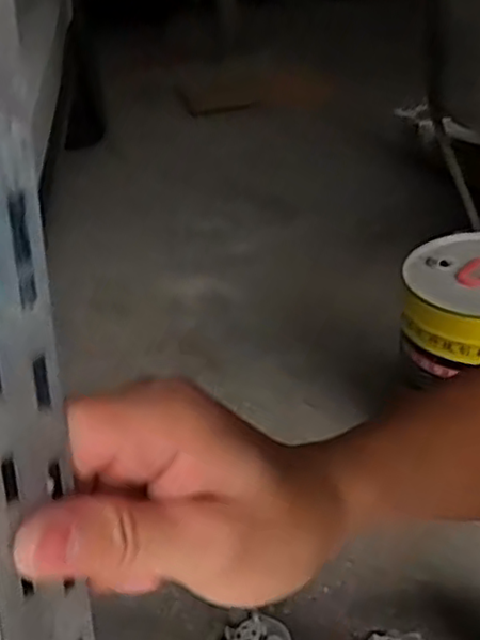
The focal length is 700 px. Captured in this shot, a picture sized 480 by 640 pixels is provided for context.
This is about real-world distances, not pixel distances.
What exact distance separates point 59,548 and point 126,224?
170.6 centimetres

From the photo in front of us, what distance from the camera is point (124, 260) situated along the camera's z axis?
1.85 m

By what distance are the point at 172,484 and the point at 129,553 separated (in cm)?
2.4

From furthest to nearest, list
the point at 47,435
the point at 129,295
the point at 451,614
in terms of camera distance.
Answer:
1. the point at 129,295
2. the point at 451,614
3. the point at 47,435

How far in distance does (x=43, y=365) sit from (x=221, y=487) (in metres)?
0.06

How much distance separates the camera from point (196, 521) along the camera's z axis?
0.20m

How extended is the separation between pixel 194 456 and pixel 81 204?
1.70 m

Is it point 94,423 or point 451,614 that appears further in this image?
point 451,614

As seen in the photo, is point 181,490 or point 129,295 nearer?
point 181,490

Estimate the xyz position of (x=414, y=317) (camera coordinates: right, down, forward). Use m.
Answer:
(0.266, 0.000, 1.109)

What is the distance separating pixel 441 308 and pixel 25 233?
3.163 ft

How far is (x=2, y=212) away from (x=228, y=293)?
1634mm

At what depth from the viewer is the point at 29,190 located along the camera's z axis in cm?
16.8

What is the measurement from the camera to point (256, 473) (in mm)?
209

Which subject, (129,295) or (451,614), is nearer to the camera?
(451,614)

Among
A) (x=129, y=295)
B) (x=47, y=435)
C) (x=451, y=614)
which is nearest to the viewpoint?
(x=47, y=435)

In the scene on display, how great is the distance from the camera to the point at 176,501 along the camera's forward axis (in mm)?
201

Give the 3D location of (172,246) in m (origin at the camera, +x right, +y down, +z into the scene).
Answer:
(-0.181, -0.188, 1.858)

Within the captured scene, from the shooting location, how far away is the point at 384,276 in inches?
68.05

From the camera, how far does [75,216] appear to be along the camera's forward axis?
181.0 cm

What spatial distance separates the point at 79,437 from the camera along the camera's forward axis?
188 millimetres

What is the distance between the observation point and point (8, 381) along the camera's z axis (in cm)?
17.0

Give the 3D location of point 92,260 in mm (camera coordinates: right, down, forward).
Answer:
(-389, -152, 1839)
